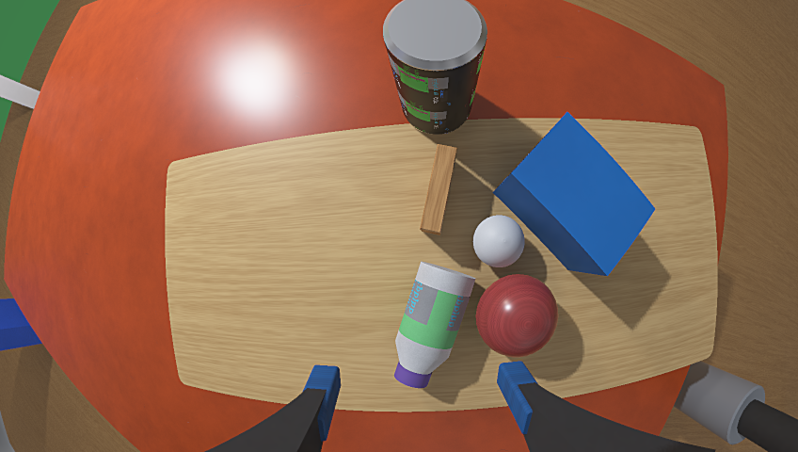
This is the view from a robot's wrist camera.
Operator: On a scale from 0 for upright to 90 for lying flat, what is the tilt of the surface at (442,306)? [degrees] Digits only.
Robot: 82
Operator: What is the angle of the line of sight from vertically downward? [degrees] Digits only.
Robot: 8
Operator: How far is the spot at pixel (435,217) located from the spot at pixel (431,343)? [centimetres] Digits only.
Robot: 9.5
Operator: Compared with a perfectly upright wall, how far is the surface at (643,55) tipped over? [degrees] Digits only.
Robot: 90
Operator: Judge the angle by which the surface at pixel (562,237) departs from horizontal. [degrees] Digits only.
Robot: 90
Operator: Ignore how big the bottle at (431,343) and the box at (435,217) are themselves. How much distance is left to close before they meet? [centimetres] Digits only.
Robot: 2.5
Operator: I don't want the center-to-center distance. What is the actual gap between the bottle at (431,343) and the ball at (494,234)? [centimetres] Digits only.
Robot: 1.5
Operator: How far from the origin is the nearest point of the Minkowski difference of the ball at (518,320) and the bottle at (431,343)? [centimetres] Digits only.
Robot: 0.8
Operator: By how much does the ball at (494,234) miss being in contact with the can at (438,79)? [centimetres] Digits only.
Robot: 8.5
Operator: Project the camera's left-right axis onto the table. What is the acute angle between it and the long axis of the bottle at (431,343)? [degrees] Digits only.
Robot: 73
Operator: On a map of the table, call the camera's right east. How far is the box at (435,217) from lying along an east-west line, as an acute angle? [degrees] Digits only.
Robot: 78
